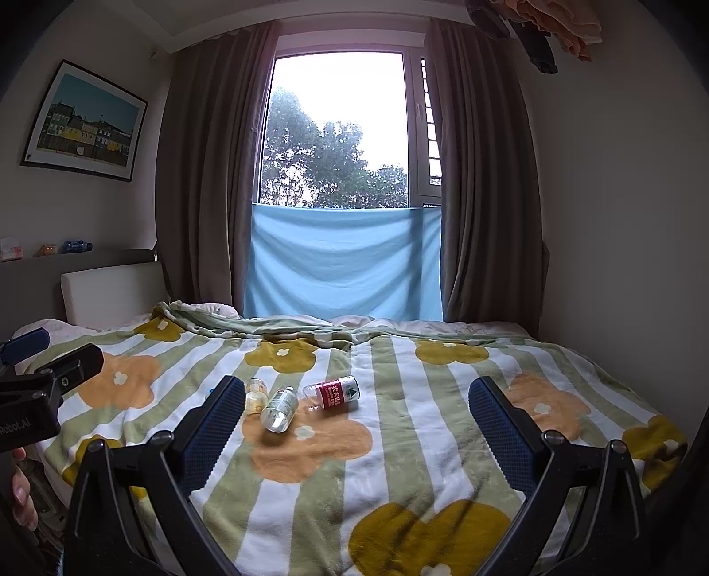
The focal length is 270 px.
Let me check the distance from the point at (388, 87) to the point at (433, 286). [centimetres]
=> roughly 125.9 cm
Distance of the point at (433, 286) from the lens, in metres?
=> roughly 1.443 m
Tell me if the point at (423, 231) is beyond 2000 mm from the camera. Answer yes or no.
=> no
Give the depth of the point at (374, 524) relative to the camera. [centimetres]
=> roughly 29.1 cm
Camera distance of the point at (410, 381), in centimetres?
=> roughly 70.8 cm
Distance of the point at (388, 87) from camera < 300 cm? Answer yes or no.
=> yes
